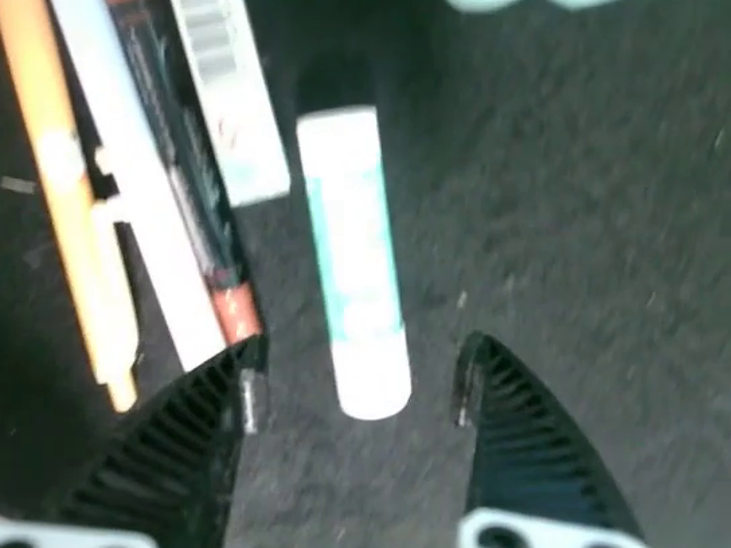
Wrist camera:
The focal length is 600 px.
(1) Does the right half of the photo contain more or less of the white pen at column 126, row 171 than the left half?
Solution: Less
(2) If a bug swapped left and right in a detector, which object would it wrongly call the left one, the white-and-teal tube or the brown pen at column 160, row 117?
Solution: The white-and-teal tube
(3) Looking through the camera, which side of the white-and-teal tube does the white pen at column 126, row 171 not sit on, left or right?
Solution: Right
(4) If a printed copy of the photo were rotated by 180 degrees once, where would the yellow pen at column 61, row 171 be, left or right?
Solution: Right
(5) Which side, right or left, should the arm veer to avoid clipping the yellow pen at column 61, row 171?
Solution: Right
